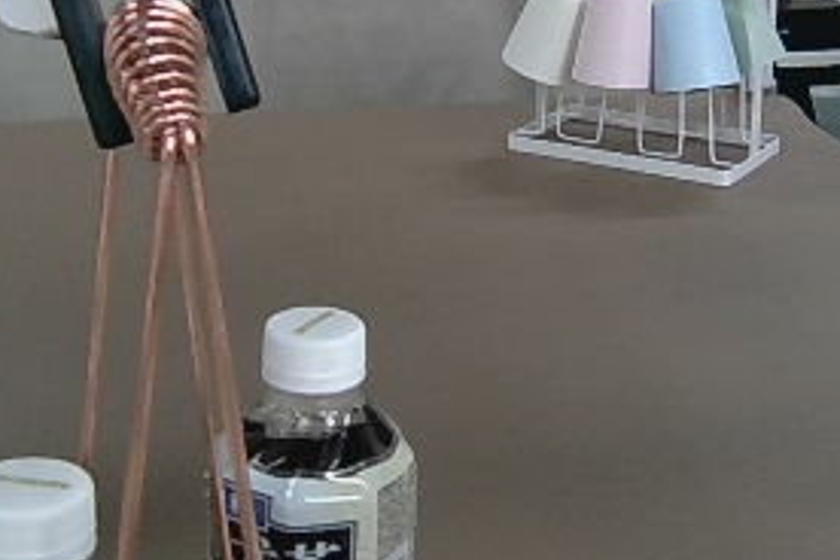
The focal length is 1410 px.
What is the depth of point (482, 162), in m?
1.307
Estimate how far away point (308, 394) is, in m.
0.419
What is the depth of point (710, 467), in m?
0.773
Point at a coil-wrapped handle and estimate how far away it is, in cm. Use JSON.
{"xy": [153, 59], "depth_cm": 28.3}
